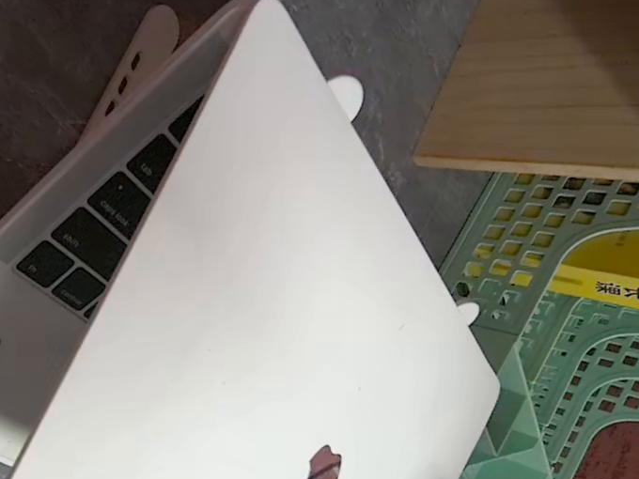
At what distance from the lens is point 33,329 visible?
23.7 centimetres

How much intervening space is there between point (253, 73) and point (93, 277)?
0.094m

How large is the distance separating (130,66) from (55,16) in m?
0.046

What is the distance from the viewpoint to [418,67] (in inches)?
22.26

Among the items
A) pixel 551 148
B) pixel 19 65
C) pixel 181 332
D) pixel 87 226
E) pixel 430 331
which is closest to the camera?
pixel 181 332

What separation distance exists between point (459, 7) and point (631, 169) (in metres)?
0.190

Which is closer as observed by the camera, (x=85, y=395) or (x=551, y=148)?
(x=85, y=395)

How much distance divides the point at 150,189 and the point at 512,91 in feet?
1.305

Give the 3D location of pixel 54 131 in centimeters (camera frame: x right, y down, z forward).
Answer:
(-12.9, -5.1, 30.1)

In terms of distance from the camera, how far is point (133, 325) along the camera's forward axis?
0.573 ft

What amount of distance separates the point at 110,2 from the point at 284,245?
0.570 feet

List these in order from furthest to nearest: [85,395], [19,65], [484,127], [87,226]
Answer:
1. [484,127]
2. [19,65]
3. [87,226]
4. [85,395]

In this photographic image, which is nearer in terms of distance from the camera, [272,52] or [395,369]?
[272,52]

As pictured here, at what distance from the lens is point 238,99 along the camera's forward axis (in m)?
0.195

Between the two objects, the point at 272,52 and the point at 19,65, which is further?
the point at 19,65

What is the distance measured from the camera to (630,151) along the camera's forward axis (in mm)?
498

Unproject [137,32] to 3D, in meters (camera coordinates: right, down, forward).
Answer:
(-0.095, -0.100, 0.334)

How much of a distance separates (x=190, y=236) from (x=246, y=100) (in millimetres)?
41

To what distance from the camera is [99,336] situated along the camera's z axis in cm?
16.5

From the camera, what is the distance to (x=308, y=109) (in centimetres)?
22.1

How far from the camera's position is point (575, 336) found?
73.0 centimetres

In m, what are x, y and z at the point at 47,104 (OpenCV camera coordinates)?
(-0.130, -0.062, 0.296)

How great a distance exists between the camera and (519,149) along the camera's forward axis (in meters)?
0.535
